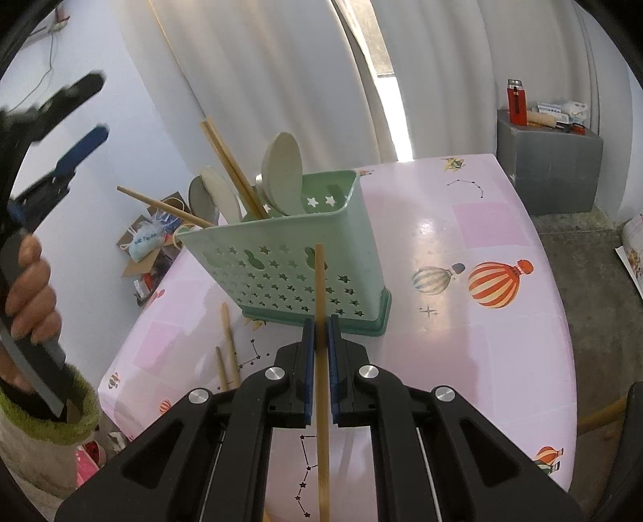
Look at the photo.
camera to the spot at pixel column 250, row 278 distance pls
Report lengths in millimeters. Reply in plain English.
The range from the camera to the spot at pixel column 250, row 278 is 229 millimeters.
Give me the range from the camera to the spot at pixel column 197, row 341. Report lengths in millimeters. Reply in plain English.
The range from the camera to the spot at pixel column 197, row 341 is 303 millimeters.
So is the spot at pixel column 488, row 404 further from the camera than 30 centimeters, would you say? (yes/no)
No
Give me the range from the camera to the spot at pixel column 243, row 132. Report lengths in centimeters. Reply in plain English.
The spot at pixel column 243, row 132 sits 110.2 centimeters from the camera.
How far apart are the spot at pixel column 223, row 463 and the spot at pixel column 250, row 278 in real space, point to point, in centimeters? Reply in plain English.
The estimated distance from the spot at pixel column 250, row 278 to the spot at pixel column 223, row 463 is 19.7 centimeters.
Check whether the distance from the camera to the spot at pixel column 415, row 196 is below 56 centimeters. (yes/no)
Yes
